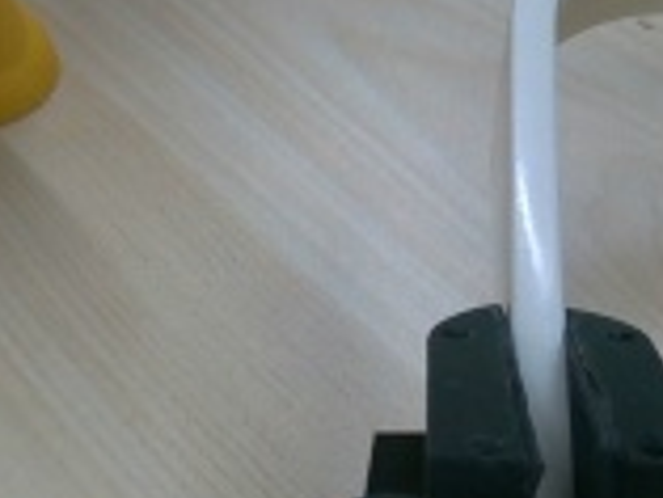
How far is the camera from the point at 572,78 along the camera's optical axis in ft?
0.708

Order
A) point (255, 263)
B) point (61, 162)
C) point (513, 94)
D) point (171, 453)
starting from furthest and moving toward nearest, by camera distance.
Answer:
point (61, 162) > point (255, 263) > point (171, 453) > point (513, 94)

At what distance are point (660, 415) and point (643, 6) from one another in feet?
0.328

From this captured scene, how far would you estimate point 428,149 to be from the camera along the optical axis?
20.6 cm

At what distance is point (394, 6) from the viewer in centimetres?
23.7

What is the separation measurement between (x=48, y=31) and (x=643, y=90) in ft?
0.477

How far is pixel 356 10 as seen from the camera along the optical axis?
236 millimetres

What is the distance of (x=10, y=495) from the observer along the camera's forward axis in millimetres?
165

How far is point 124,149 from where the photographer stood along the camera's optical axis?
214 millimetres

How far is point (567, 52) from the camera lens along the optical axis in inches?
8.71

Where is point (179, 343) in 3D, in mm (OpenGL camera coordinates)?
(-29, -19, -181)

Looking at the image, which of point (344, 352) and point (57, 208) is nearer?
point (344, 352)

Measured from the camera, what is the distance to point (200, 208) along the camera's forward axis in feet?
0.661

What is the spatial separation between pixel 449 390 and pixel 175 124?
14.6 cm

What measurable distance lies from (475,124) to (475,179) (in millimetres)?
17

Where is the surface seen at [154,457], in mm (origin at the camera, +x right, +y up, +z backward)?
(-31, -38, -167)

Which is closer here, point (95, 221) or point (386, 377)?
point (386, 377)

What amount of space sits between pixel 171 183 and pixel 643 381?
0.465 feet

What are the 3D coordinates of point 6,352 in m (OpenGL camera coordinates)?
(-0.062, -0.020, -0.184)

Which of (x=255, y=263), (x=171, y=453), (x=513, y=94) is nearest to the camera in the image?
(x=513, y=94)

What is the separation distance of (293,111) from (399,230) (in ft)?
0.140

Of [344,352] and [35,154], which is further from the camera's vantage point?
[35,154]

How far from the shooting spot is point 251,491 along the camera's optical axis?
0.528 feet
